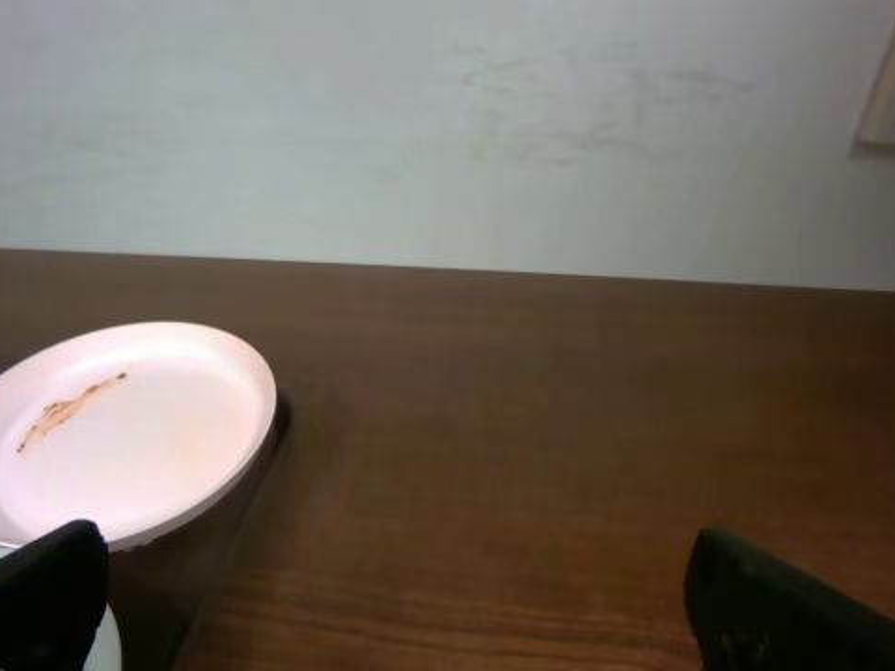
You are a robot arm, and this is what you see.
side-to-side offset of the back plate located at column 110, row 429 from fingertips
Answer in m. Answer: 0.178 m to the left
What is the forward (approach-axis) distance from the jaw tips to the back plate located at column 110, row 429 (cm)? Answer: ~24.4 cm
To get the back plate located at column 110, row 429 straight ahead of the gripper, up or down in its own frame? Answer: down
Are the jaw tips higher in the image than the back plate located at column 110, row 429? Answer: no
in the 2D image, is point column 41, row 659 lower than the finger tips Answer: yes
